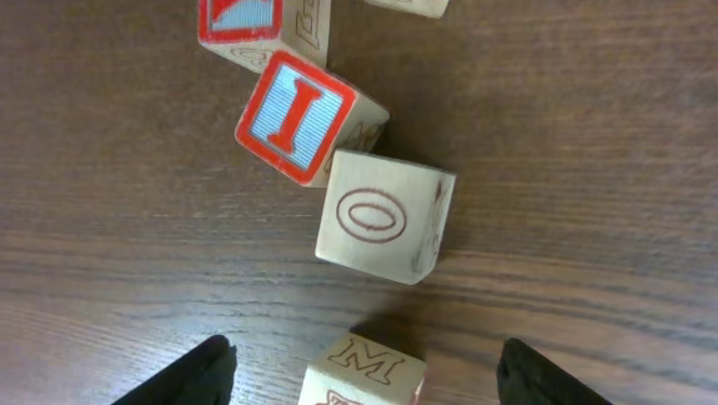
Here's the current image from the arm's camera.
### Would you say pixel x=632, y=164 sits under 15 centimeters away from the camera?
Yes

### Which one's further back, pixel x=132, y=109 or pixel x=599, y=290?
pixel x=132, y=109

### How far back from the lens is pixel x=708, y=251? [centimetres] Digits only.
10.8

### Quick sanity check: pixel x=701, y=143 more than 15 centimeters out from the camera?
No

